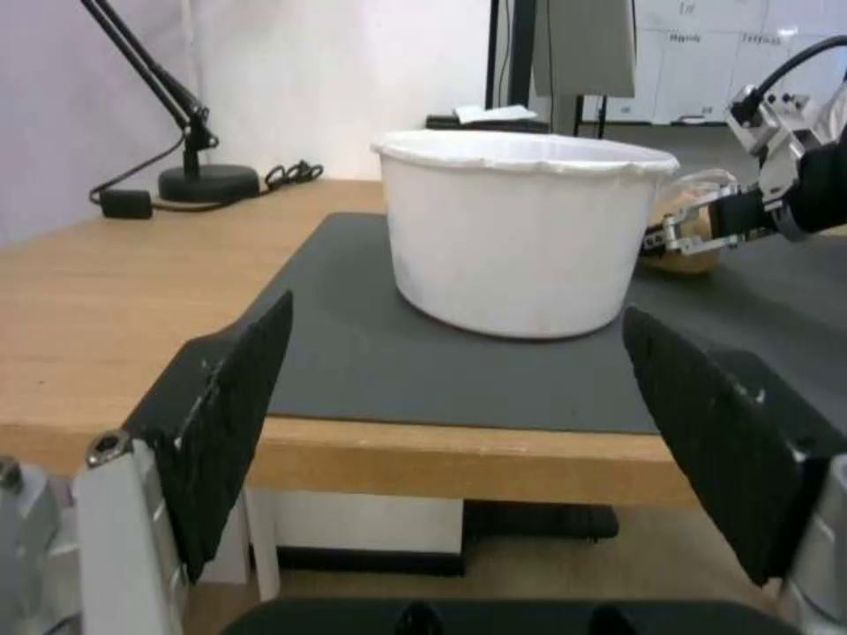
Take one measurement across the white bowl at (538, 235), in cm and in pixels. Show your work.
True size: about 17.9 cm
Endpoints: (389, 228), (639, 241)
Size in the image = sqrt((639 - 389)^2 + (241 - 228)^2) = 250 px
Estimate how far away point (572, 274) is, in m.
0.287
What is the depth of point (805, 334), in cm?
34.7
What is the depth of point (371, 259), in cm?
44.4
